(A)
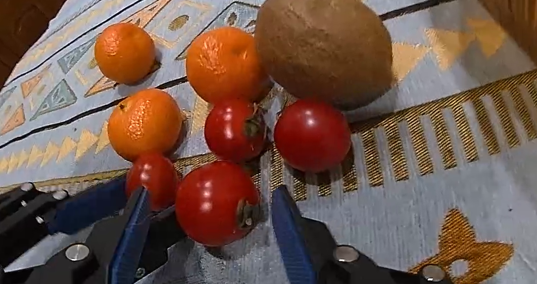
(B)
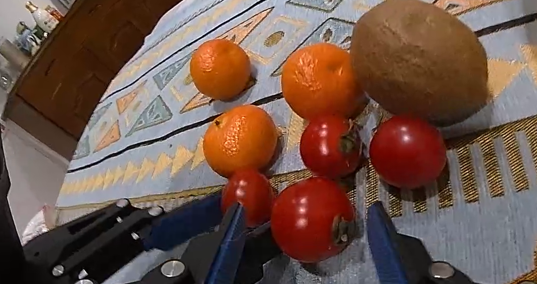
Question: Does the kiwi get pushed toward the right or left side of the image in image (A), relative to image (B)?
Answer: left

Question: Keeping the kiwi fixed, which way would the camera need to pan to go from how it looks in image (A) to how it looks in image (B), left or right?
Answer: left

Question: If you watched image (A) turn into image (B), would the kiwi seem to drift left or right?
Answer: right

